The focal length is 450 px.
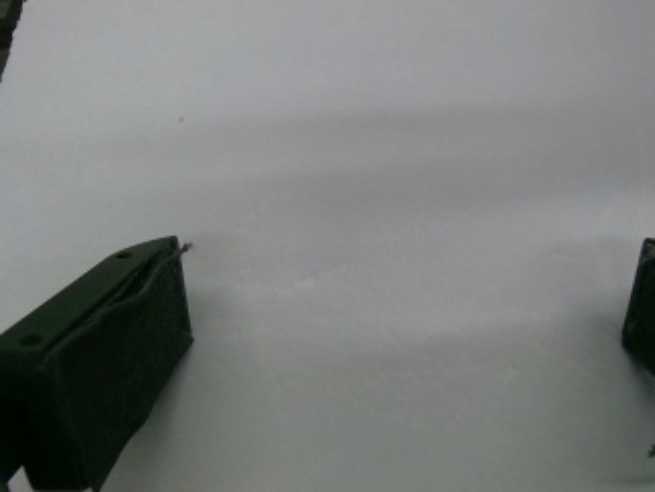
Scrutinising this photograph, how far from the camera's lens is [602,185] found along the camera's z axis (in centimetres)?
10.6

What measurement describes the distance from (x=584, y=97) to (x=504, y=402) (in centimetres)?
8.7

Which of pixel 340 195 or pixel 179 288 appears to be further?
pixel 340 195

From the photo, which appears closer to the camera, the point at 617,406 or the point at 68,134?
the point at 617,406

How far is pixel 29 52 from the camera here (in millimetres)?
141

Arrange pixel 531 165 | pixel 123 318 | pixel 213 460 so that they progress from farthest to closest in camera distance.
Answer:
pixel 531 165 → pixel 213 460 → pixel 123 318

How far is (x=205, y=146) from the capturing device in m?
0.12

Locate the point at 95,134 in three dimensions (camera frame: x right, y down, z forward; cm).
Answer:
(-6.3, -3.0, 12.5)

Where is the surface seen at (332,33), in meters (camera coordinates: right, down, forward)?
(0.002, -0.064, 0.135)

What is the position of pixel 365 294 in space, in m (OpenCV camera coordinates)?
(0.009, 0.011, 0.100)

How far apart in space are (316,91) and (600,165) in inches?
3.09

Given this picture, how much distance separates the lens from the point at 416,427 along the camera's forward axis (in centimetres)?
8.7

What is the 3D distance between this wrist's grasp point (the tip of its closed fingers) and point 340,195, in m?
0.02

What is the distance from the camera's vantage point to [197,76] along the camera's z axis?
0.432 ft

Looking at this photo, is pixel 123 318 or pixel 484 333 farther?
pixel 484 333

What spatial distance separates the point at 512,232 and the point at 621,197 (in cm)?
3.0

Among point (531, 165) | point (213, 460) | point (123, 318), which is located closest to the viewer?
point (123, 318)

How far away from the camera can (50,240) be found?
11.2cm

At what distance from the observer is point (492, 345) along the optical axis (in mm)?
92

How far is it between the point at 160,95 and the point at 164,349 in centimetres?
8.2

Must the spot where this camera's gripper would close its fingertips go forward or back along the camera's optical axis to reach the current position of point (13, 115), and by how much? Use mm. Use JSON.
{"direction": "forward", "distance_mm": 20}

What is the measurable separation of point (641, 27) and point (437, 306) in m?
0.11

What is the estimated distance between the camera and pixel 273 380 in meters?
0.09

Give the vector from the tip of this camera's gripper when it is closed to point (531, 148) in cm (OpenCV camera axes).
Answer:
(3.5, -2.7, 0.2)

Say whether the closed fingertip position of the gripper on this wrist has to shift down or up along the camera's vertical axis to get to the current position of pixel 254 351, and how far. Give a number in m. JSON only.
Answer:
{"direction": "down", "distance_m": 0.020}

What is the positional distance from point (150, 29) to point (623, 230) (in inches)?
5.77

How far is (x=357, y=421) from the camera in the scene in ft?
0.29
